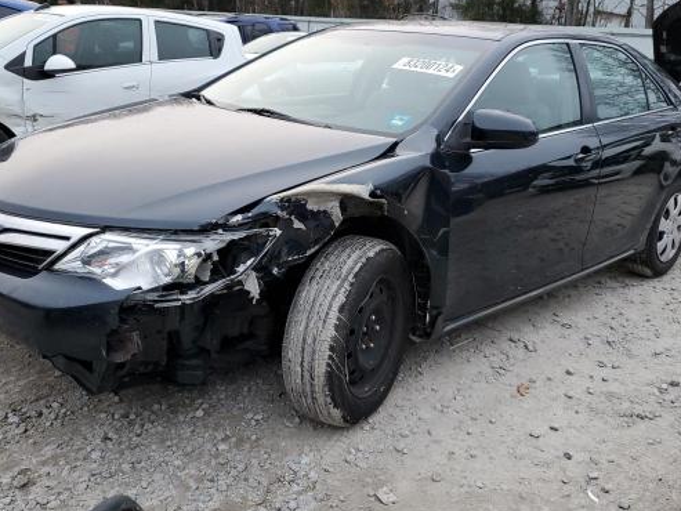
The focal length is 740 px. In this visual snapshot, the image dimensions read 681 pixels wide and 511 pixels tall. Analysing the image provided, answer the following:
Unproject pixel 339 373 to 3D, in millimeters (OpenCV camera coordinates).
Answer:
(-4, 420, 2657)

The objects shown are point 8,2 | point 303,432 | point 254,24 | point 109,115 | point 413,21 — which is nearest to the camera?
point 303,432

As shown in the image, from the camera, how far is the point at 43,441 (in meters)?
2.71

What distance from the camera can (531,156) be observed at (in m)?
3.36

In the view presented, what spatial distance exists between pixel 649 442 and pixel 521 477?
64cm

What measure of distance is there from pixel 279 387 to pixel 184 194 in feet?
3.47

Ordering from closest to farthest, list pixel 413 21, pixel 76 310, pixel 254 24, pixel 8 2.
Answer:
pixel 76 310, pixel 413 21, pixel 8 2, pixel 254 24

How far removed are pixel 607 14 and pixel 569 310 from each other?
102ft

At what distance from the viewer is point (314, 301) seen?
2.59 meters

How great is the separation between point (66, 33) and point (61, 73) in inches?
15.7

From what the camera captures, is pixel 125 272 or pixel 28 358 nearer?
pixel 125 272

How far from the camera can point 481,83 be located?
320 cm

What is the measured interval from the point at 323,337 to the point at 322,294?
0.49 ft

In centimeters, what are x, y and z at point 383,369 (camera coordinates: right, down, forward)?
(17, 45, 294)

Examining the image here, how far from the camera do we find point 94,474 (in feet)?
8.38

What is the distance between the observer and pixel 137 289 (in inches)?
89.5

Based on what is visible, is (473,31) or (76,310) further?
(473,31)

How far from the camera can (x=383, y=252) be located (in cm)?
277

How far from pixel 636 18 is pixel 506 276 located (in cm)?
3378

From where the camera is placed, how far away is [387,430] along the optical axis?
2914 millimetres

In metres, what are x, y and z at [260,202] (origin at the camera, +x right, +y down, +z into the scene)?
(-0.26, -0.18, 2.44)

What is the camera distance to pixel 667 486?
268cm

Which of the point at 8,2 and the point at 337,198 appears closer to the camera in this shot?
the point at 337,198
